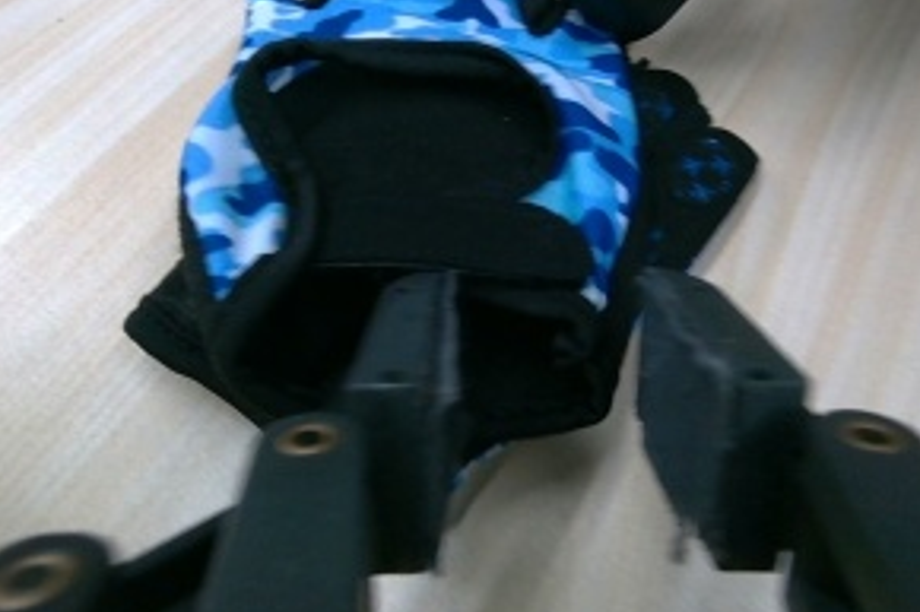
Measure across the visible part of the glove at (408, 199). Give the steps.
Actual span: about 7.3 cm
Edge pixels: (222, 86), (626, 331)
Span in the image = sqrt((626 - 222)^2 + (331 - 86)^2) = 472 px
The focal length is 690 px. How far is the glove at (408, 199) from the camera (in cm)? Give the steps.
Distance = focal length * actual span / span in the image = 690 * 7.3 / 472 = 10.7 cm
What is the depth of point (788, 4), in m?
0.18
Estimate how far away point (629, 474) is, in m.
0.12
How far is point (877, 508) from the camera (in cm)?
5.7
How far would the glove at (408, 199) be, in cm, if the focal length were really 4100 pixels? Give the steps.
Distance = focal length * actual span / span in the image = 4100 * 7.3 / 472 = 63.4 cm
